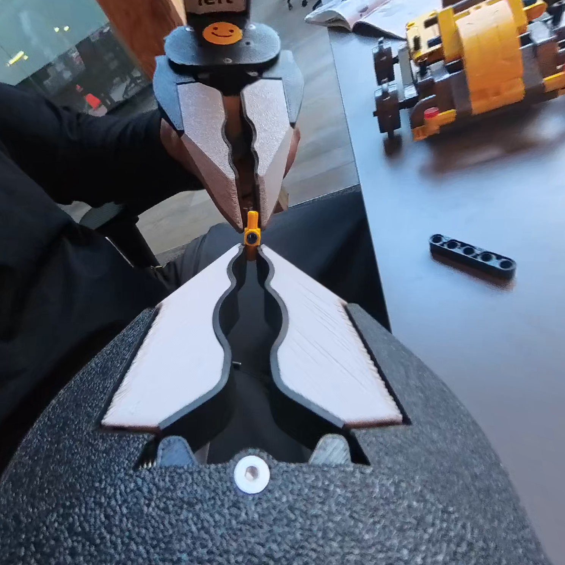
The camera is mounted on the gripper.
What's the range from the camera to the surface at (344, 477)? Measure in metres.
0.053 metres
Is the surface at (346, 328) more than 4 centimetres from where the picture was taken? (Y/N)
Y
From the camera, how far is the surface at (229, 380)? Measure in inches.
2.9 inches
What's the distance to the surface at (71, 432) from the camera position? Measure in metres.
0.058 metres
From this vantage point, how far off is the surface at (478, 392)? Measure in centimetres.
13.0 centimetres
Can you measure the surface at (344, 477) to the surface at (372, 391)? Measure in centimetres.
2.4 centimetres
